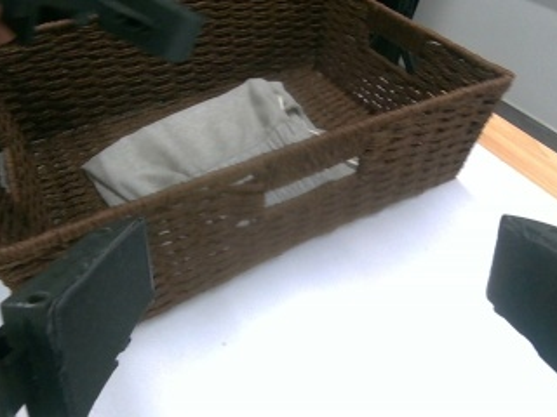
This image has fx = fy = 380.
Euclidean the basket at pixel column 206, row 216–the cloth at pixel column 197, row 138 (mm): 165
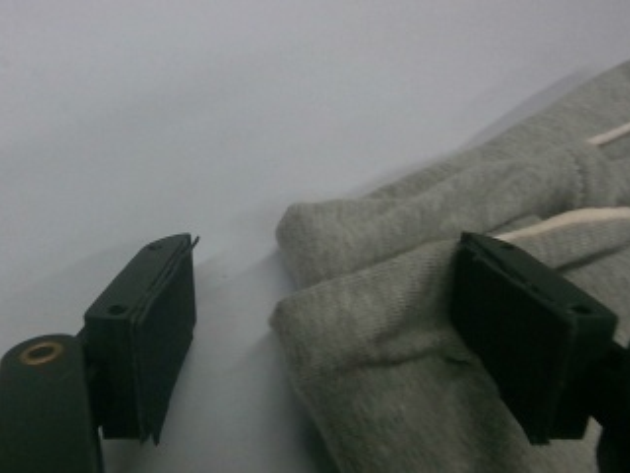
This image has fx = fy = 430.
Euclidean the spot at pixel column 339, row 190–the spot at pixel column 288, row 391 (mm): 67
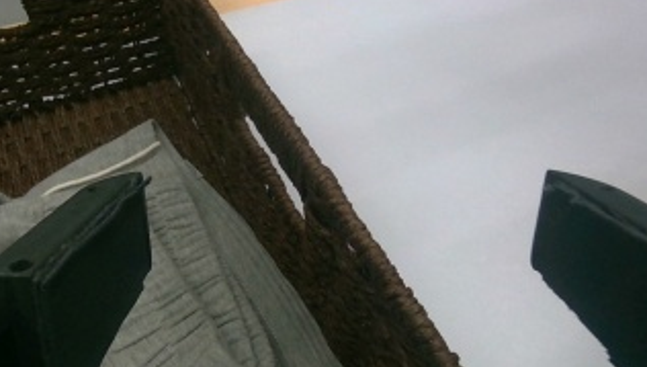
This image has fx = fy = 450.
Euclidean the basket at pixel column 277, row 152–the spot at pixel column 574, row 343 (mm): 198
